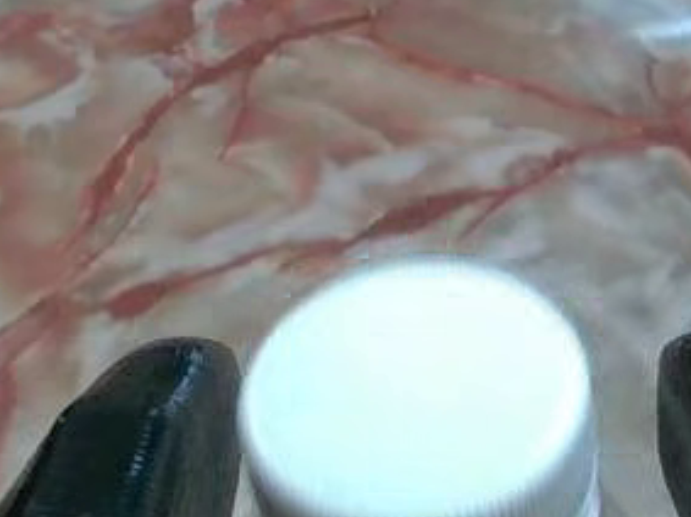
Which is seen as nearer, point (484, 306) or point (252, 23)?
point (484, 306)

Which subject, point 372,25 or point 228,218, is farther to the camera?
point 372,25

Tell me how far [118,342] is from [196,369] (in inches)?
8.80

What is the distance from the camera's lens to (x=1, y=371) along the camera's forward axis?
0.299 metres

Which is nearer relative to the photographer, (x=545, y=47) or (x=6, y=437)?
(x=6, y=437)

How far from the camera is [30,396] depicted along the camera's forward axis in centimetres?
28.8

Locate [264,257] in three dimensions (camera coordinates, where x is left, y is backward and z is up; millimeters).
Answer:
(26, -322, 0)

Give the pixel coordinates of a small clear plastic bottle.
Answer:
(418,442)

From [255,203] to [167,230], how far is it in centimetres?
3.1

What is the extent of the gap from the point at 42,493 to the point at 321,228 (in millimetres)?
262

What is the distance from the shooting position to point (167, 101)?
16.27 inches

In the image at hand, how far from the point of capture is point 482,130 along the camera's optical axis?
35.9 centimetres

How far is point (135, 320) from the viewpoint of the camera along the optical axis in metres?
0.307

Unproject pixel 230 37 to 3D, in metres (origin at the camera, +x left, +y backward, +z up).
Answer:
(0.051, -0.448, 0.098)

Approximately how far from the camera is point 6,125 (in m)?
0.419

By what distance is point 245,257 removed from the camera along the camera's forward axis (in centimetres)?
32.4

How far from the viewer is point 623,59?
0.381 m

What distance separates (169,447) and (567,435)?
32 millimetres
